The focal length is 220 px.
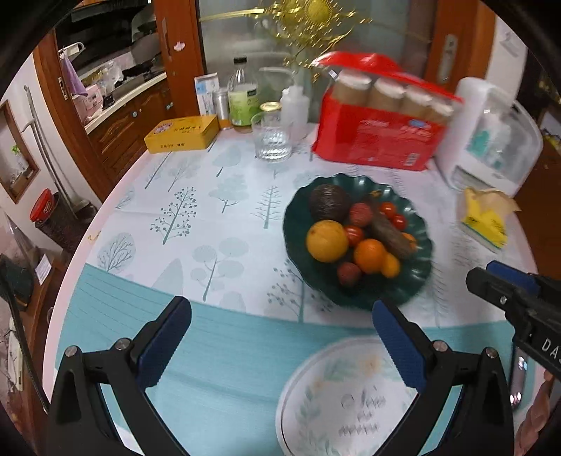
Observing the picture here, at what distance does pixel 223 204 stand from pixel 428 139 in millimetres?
428

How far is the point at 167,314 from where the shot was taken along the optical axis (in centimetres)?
8.6

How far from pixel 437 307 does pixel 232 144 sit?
52.2 centimetres

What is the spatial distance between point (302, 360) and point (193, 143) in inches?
18.94

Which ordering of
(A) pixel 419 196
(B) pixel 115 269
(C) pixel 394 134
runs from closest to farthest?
(B) pixel 115 269 < (C) pixel 394 134 < (A) pixel 419 196

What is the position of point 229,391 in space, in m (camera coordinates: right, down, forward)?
(-0.058, 0.178, 0.199)

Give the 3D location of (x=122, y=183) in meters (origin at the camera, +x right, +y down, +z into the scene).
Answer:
(-0.378, -0.132, 0.406)

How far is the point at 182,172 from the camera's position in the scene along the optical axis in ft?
1.349

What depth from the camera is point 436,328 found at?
23.1 centimetres

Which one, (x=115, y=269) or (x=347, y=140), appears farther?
(x=347, y=140)

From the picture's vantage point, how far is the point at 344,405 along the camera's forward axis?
0.188 metres

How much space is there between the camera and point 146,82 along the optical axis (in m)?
1.051

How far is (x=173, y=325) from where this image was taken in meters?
0.087

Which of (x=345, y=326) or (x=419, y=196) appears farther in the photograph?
(x=419, y=196)

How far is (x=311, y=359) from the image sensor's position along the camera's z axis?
22.3 cm

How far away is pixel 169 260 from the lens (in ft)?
0.967

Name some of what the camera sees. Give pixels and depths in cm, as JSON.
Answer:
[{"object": "yellow tin", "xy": [182, 133], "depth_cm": 42.4}, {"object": "dark green scalloped plate", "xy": [414, 281], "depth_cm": 25.7}, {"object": "white floral plate", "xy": [337, 400], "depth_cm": 19.2}]

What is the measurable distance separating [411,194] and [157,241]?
0.486 m
